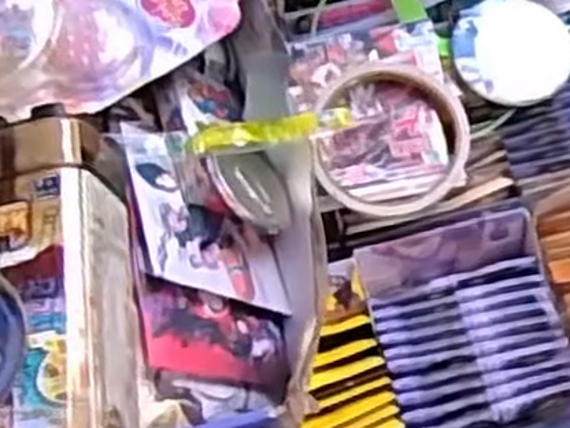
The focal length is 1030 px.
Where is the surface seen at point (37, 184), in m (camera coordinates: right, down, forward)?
(-0.102, -0.012, 0.437)

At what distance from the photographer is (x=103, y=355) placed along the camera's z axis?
0.420 meters

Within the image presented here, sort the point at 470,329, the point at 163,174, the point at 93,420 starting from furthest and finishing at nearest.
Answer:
the point at 470,329 > the point at 163,174 > the point at 93,420

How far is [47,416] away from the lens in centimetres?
40.3

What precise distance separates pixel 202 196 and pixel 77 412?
0.152 metres

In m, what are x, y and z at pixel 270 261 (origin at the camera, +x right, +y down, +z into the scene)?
(-0.007, 0.024, 0.541)

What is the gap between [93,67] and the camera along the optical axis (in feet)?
1.714

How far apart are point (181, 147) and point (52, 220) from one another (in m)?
0.110

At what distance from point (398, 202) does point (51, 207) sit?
8.51 inches

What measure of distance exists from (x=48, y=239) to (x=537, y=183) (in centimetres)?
29.7

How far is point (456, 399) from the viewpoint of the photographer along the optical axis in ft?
1.848

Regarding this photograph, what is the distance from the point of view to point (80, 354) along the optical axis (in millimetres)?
413

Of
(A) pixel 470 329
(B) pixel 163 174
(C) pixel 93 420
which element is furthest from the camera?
(A) pixel 470 329

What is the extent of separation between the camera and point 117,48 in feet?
1.720

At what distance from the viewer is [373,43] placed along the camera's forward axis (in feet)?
1.991

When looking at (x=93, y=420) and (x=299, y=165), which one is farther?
(x=299, y=165)

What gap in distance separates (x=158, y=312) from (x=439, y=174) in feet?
0.616

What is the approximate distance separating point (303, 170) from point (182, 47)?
8.9cm

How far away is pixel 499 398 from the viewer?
0.561m

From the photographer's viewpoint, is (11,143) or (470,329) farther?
(470,329)

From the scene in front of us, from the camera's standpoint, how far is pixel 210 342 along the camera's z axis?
0.504 metres

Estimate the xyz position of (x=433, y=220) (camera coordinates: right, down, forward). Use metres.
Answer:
(0.086, 0.004, 0.592)
